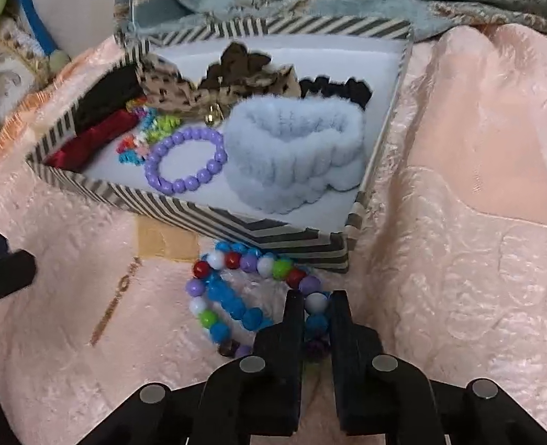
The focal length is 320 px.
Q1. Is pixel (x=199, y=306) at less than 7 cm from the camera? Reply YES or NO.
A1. NO

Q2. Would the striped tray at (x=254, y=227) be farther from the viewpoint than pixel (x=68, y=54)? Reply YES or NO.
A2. NO

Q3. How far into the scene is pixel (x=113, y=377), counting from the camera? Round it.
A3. 14 cm

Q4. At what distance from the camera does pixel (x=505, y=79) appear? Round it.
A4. 20 cm

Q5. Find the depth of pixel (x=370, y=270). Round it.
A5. 14 cm

